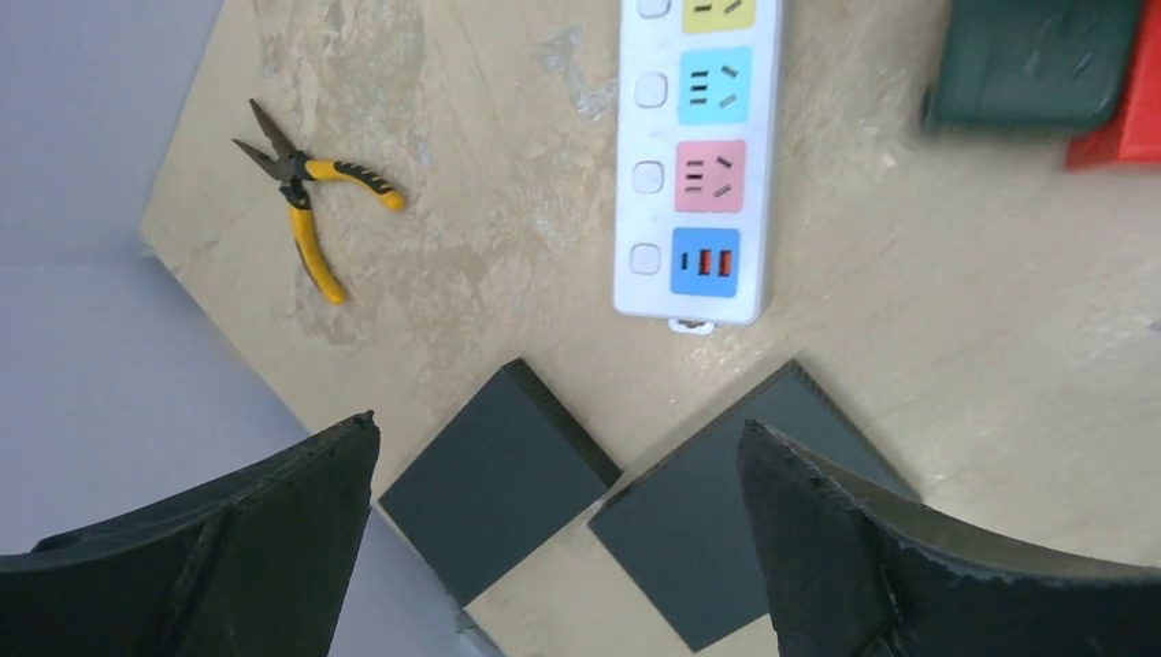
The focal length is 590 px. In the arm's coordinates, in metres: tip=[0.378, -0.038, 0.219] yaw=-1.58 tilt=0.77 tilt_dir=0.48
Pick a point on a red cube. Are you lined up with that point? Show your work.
Red cube: pixel (1126, 143)
Going straight down, the gripper lands at: (710, 326)
Offset right in the image: about 0.151 m
Offset up in the image: about 0.081 m
Image right, in the arm's axes = (cos(yaw), sin(yaw)) = (cos(-1.58), sin(-1.58)) = (-0.009, -1.000)
Image up, in the arm's axes = (-sin(yaw), cos(yaw)) = (1.000, -0.009)
Move = offset right * image right + offset up * image up = 0.151 * (-0.009, -1.000) + 0.081 * (1.000, -0.009) = (0.080, -0.152) m
Target = tip + move = (0.378, -0.038) + (0.080, -0.152) = (0.458, -0.190) m
Length of the move = sqrt(0.080^2 + (-0.152)^2) = 0.172 m
Lined up (within 0.02 m)? 0.172 >= 0.02, so no
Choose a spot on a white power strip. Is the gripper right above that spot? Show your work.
White power strip: pixel (698, 44)
Going straight down, the gripper lands at: (710, 326)
Offset right in the image: about -0.009 m
Offset up in the image: about 0.136 m
Image right, in the arm's axes = (cos(yaw), sin(yaw)) = (cos(-1.58), sin(-1.58)) = (-0.009, -1.000)
Image up, in the arm's axes = (-sin(yaw), cos(yaw)) = (1.000, -0.009)
Move = offset right * image right + offset up * image up = -0.009 * (-0.009, -1.000) + 0.136 * (1.000, -0.009) = (0.136, 0.008) m
Target = tip + move = (0.378, -0.038) + (0.136, 0.008) = (0.514, -0.030) m
Length of the move = sqrt(0.136^2 + 0.008^2) = 0.136 m
Lined up (within 0.02 m)? 0.136 >= 0.02, so no
